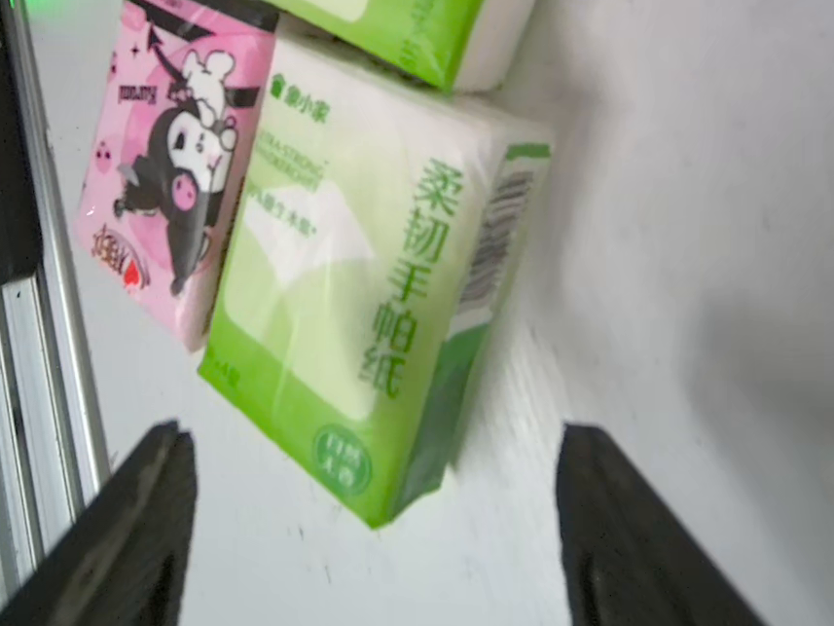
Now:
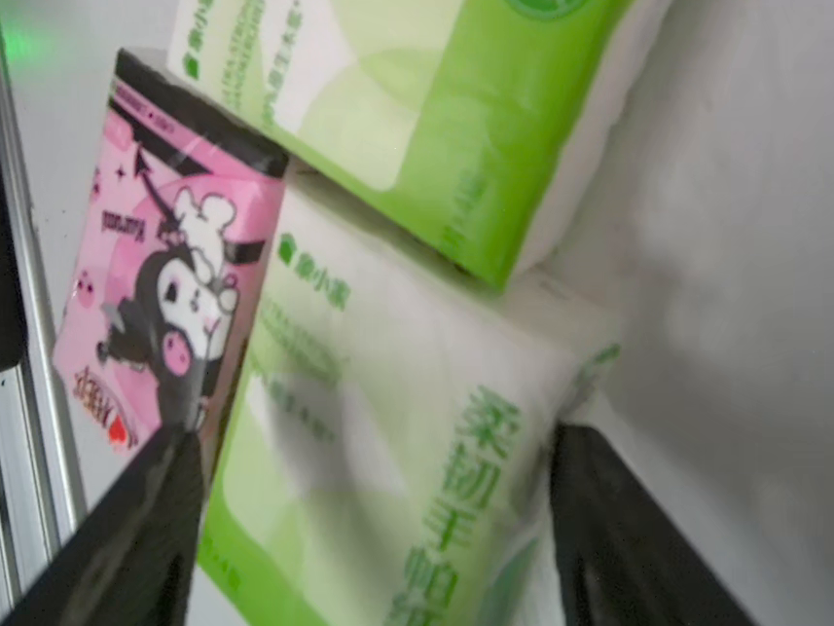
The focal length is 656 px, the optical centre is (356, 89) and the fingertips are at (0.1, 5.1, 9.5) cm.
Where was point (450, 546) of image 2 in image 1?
[409, 297]
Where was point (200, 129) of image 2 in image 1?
[204, 1]
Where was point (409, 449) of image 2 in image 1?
[376, 223]
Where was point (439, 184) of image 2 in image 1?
[398, 5]
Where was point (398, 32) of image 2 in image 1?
out of view
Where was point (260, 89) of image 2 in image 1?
out of view
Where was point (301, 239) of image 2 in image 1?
[289, 75]
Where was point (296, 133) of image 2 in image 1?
out of view
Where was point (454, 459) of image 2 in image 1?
[412, 222]
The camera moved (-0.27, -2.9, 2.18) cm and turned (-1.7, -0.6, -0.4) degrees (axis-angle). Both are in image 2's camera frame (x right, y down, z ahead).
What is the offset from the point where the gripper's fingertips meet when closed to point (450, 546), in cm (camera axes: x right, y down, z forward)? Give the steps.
Same point in image 1: (409, 297)
Lens distortion: small
Without the rotation = (409, 297) rotated by (1.7, 0.6, 0.4) degrees = (414, 276)
Parallax in y = 276 - 546 = -270 px
Pixels from centre = 276 - 89 = 187 px
Depth = (focal length * move down - pixels from centre * move ahead) / parallax = (656 * (-2.9) - 187 * 2.18) / (-270) = (-1902.4 - 407.66) / (-270) = -2310.06 / (-270) = 8.6 cm
Right of the camera ≈ 1.2 cm
Down from the camera ≈ 5.6 cm
Offset = (right, down, depth) - fingertips = (1.2, 5.6, 8.6) - (0.1, 5.1, 9.5) = (1.1, 0.5, -0.9) cm
Between the fingers? yes
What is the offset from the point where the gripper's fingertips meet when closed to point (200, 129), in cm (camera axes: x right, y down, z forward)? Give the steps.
Same point in image 1: (204, 1)
Lens distortion: small
Without the rotation = (204, 1) rotated by (1.7, 0.6, 0.4) degrees = (211, -20)
Parallax in y = -20 - 129 = -149 px
Pixels from centre = -20 - 89 = -109 px
Depth = (focal length * move down - pixels from centre * move ahead) / parallax = (656 * (-2.9) - (-109) * 2.18) / (-149) = (-1902.4 - (-237.62)) / (-149) = -1664.78 / (-149) = 11.2 cm
Right of the camera = (x - centre x) * depth / focal length = (200 - 356) * 11.2 / 656 = -2.7 cm
Down from the camera = (y - centre y) * depth / focal length = (129 - 89) * 11.2 / 656 = 0.7 cm
Offset = (right, down, depth) - fingertips = (-2.7, 0.7, 11.2) - (0.1, 5.1, 9.5) = (-2.8, -4.4, 1.7) cm
Between the fingers? no
